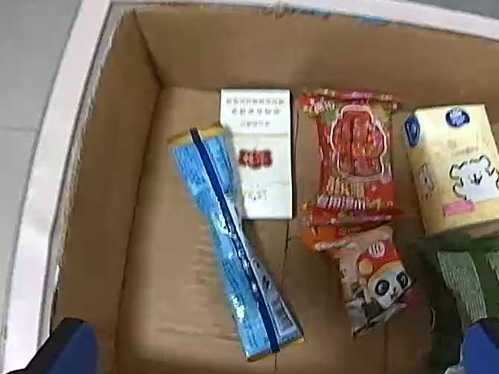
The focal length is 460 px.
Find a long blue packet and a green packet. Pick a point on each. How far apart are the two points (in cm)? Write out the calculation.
Long blue packet: at (234, 252), depth ≈ 30.4 cm
Green packet: at (465, 289), depth ≈ 28.7 cm
Offset across the image ≈ 15.8 cm
Depth offset = 30.4 - 28.7 = 1.7 cm
Straight-line distance = √(offset across the image² + depth offset²) = √(15.8² + 1.7²) = 15.9 cm
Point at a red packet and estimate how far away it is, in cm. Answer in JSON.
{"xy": [353, 155], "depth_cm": 33.5}
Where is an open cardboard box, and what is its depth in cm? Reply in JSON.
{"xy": [103, 159], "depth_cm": 27.6}
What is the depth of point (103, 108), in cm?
27.0
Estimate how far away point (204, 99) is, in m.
0.37
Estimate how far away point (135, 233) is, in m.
0.34
